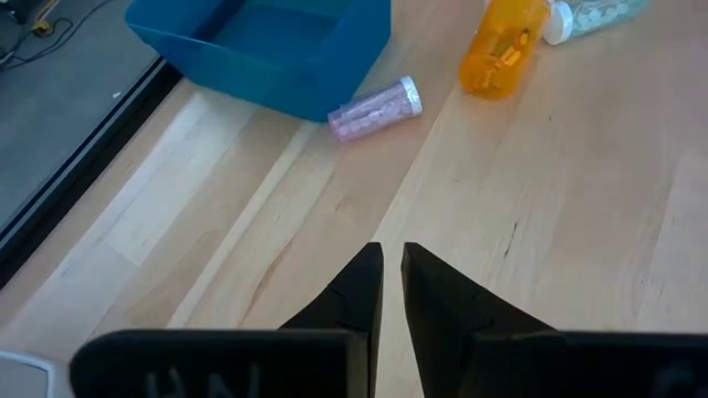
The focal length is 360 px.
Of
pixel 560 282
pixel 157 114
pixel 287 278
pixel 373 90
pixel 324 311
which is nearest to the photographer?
pixel 324 311

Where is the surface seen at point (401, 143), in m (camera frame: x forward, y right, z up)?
(0.251, 0.030, 0.042)

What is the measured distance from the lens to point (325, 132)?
270mm

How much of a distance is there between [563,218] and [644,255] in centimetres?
4.2

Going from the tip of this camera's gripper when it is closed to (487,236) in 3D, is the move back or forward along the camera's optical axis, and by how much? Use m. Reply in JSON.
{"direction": "forward", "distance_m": 0.099}

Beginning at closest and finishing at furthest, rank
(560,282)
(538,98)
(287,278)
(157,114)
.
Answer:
(560,282)
(287,278)
(538,98)
(157,114)

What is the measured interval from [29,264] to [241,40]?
252mm

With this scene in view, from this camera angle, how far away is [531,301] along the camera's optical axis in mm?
188

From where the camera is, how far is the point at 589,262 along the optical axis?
0.190m

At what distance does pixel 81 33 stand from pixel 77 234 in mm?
2580

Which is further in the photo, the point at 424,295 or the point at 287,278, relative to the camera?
the point at 287,278

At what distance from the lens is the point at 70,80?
191.3 centimetres

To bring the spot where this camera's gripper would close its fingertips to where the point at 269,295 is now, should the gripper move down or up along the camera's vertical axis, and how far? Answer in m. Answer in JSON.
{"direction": "down", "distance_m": 0.037}

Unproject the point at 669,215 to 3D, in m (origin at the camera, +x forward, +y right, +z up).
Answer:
(0.192, 0.170, -0.006)

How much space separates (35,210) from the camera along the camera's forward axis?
0.888 ft

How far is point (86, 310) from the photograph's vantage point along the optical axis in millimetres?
238

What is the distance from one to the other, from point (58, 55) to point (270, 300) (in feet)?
8.727

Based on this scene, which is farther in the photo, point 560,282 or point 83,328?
point 83,328

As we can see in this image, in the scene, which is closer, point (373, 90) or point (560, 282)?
point (560, 282)

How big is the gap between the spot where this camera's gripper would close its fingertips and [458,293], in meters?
0.037

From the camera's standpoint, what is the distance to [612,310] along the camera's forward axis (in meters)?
0.178

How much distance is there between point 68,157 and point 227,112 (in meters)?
0.134

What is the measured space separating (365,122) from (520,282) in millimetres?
140

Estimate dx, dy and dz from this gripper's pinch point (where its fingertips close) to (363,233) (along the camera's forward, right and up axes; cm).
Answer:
(11.6, -0.6, 0.0)

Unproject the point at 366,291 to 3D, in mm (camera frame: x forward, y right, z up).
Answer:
(75, 2, -18)

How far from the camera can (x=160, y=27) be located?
0.293 m

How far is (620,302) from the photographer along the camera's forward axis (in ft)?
0.586
